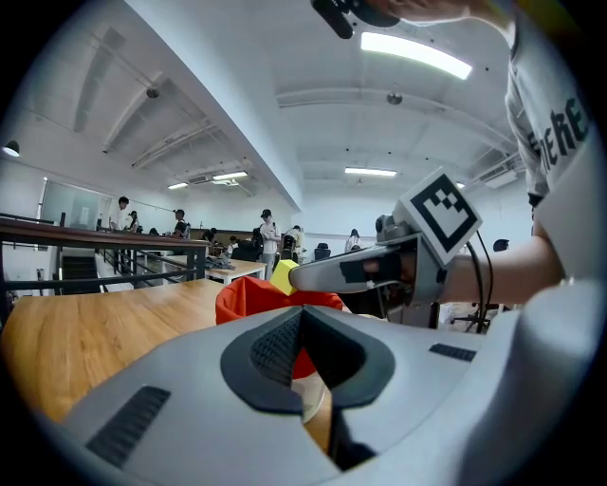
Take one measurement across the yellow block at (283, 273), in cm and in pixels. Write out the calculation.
Real size ≈ 3.7 cm
Edges: (282, 291), (285, 259)
Size in pixels = sqrt((285 - 282)^2 + (291 - 259)^2) = 32 px
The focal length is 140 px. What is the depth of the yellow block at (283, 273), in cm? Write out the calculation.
Depth = focal length * real size / size in pixels = 140 * 3.7 / 32 = 16.2 cm
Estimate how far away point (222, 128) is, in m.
1.13
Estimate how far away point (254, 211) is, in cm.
460.8
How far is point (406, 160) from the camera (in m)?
3.00
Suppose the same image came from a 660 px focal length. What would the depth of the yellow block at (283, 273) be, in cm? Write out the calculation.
Depth = focal length * real size / size in pixels = 660 * 3.7 / 32 = 76.3 cm
